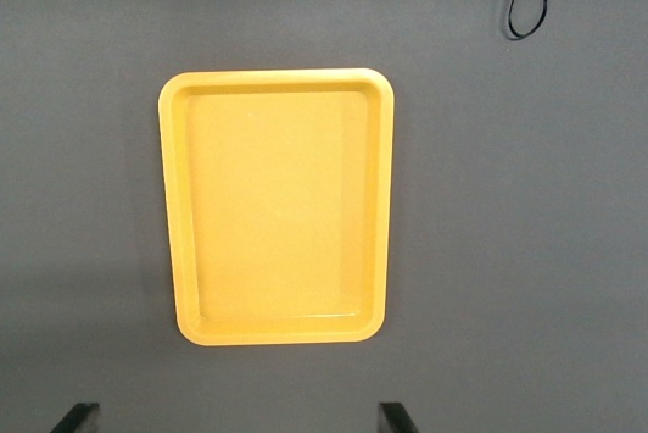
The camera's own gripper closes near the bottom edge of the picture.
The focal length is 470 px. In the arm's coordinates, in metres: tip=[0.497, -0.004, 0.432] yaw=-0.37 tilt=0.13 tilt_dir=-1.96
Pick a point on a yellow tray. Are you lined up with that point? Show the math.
Yellow tray: at (278, 154)
Spot straight below the gripper: (250, 215)
Error right in the image: about 0.035 m
Error up in the image: about 0.075 m
Image right, in the arm's axes = (cos(yaw), sin(yaw)) = (cos(-0.37), sin(-0.37)) = (0.932, -0.362)
Image up, in the arm's axes = (-sin(yaw), cos(yaw)) = (0.362, 0.932)
Move = error right * image right + error up * image up = 0.035 * (0.932, -0.362) + 0.075 * (0.362, 0.932) = (0.060, 0.057) m
New position = tip + move = (0.497, -0.004) + (0.060, 0.057) = (0.557, 0.053) m
Distance to move = sqrt(0.060^2 + 0.057^2) = 0.083 m
Lined up (within 0.02 m)? 0.083 >= 0.02, so no
